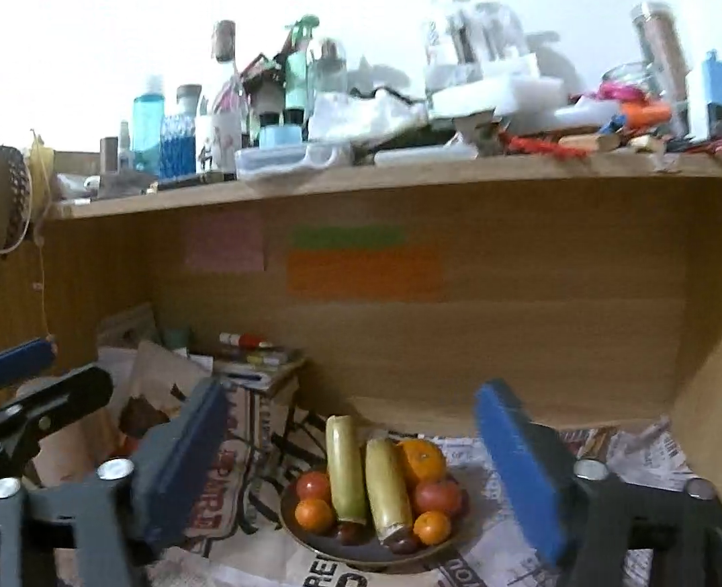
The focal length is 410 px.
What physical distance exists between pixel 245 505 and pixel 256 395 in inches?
5.15

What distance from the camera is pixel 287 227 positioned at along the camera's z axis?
0.534 m

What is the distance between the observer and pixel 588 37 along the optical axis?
1.243 ft

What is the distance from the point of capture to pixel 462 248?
0.472 m

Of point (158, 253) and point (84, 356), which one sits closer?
point (84, 356)

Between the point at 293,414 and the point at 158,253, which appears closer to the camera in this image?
the point at 293,414

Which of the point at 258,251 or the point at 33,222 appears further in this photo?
the point at 258,251

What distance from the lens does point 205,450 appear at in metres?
0.086

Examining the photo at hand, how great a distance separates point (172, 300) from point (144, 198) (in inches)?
12.46

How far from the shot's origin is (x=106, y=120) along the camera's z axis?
0.610m

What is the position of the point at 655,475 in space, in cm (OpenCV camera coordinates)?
(36.1, 22.4, 37.8)

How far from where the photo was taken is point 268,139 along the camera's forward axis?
29.8cm

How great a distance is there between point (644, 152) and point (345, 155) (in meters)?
0.207

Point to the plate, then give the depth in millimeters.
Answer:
(367, 551), 328 millimeters

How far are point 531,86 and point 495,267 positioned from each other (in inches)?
9.25

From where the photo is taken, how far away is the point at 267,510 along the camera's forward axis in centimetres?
40.1

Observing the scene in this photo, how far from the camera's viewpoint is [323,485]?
385mm

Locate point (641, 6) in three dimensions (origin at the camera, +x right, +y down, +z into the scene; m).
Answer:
(0.303, -0.302, 0.286)
